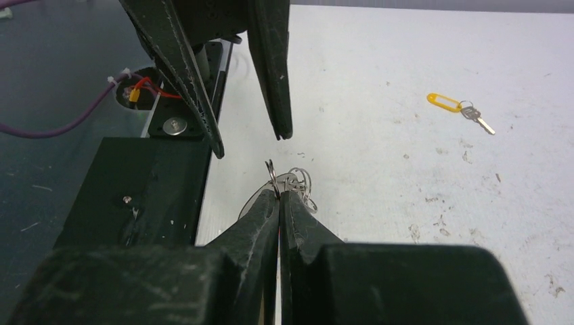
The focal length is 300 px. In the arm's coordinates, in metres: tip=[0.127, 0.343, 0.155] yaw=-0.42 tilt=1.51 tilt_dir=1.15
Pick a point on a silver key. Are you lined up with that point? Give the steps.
Silver key: pixel (469, 112)
Going straight down, the gripper lands at: (277, 280)
Offset right in the image ≈ 0.269 m
Offset up in the image ≈ 0.229 m
Image right, in the arm's axes = (cos(yaw), sin(yaw)) = (cos(-0.42), sin(-0.42)) = (0.913, -0.408)
Image up, in the arm's axes = (-sin(yaw), cos(yaw)) = (0.408, 0.913)
Move = offset right · image right + offset up · image up = 0.269 · (0.913, -0.408) + 0.229 · (0.408, 0.913) = (0.339, 0.099) m
New position = tip + move = (0.127, 0.343) + (0.339, 0.099) = (0.466, 0.442) m
Length of the move = √(0.339² + 0.099²) = 0.353 m
Lined up (within 0.02 m)? 0.353 ≥ 0.02, so no
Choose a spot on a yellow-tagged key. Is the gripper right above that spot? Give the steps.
Yellow-tagged key: pixel (437, 99)
Going straight down, the gripper lands at: (277, 280)
Offset right in the image ≈ 0.229 m
Offset up in the image ≈ 0.251 m
Image right, in the arm's axes = (cos(yaw), sin(yaw)) = (cos(-0.42), sin(-0.42)) = (0.913, -0.408)
Image up, in the arm's axes = (-sin(yaw), cos(yaw)) = (0.408, 0.913)
Move = offset right · image right + offset up · image up = 0.229 · (0.913, -0.408) + 0.251 · (0.408, 0.913) = (0.311, 0.136) m
New position = tip + move = (0.127, 0.343) + (0.311, 0.136) = (0.438, 0.479) m
Length of the move = √(0.311² + 0.136²) = 0.339 m
Lined up (within 0.02 m)? 0.339 ≥ 0.02, so no
